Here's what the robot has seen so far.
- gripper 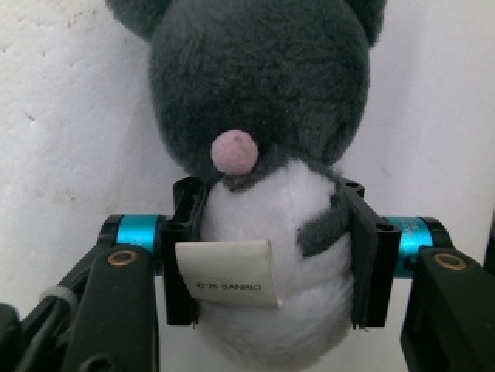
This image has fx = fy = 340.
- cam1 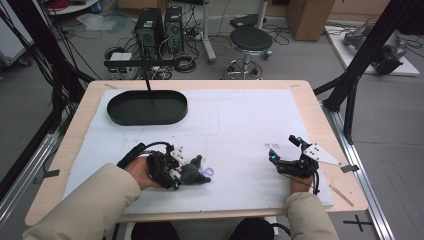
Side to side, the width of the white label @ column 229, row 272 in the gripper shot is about 0.021 metres.
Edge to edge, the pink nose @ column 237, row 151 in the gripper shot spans 0.010 metres.
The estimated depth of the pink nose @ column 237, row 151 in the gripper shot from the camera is 0.074 metres.
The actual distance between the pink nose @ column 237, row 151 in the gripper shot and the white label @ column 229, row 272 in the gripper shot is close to 0.026 metres.
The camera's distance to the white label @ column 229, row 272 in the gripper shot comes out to 0.073 metres.
